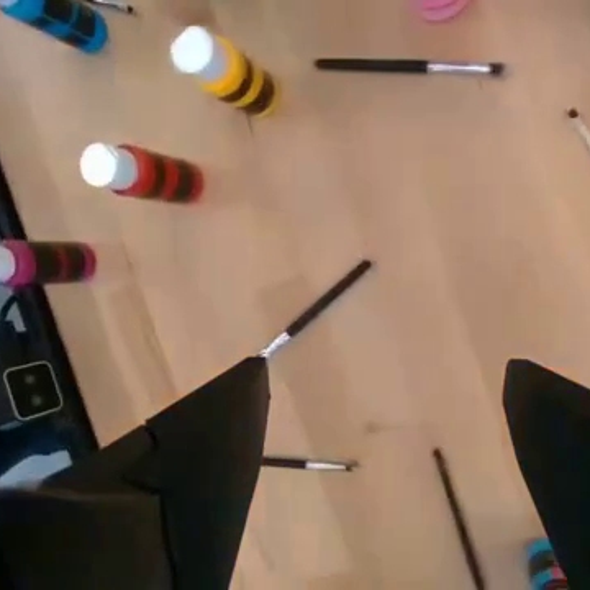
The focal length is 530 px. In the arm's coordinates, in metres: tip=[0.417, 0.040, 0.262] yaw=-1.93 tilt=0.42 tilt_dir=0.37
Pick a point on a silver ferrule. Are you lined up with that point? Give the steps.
Silver ferrule: at (436, 66)
Where the gripper would land: (467, 298)
Gap right in the image ≈ -0.022 m
Gap up in the image ≈ 0.157 m
Image right, in the arm's axes = (cos(yaw), sin(yaw)) = (cos(-1.93), sin(-1.93)) = (-0.352, -0.936)
Image up, in the arm's axes = (-sin(yaw), cos(yaw)) = (0.936, -0.352)
Move = gap right · image right + gap up · image up = -0.022 · (-0.352, -0.936) + 0.157 · (0.936, -0.352) = (0.155, -0.035) m
Target = tip + move = (0.417, 0.040) + (0.155, -0.035) = (0.572, 0.005) m
Length of the move = √(0.155² + (-0.035)²) = 0.159 m
Lined up (within 0.02 m)? 0.159 ≥ 0.02, so no
